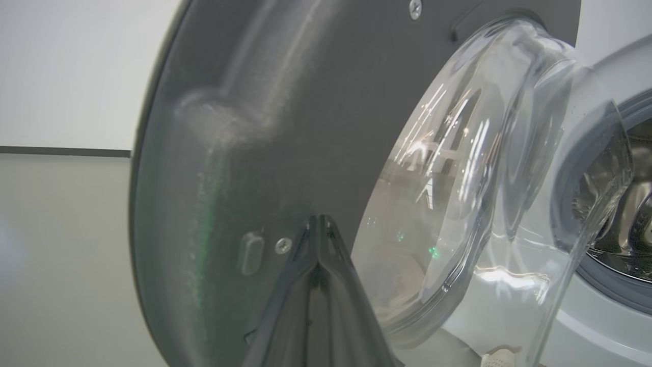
(1) What is the depth value of the spot at pixel (601, 274), in cm?
Solution: Maybe 35.6 centimetres.
(2) Compute the norm of the vector from the spot at pixel (574, 350) to the spot at pixel (572, 340). (Unit: cm)
Solution: ~1.9 centimetres
(3) Depth reading at the spot at pixel (581, 309), in cm?
Solution: That's 37.9 centimetres.
(4) Find the depth of the spot at pixel (599, 264). (Unit: cm)
Solution: It's 35.6 centimetres away.
(5) Estimate how far from the lens the spot at pixel (574, 350) is. (Unit: cm)
Solution: The depth is 39.0 centimetres.
(6) Distance between the spot at pixel (601, 274) and the spot at pixel (581, 309) please
(Unit: cm)
Solution: The distance is about 6.9 centimetres.
(7) If I'm looking through this camera, how far away is the spot at pixel (572, 340), in cm?
Solution: Roughly 39.0 centimetres.
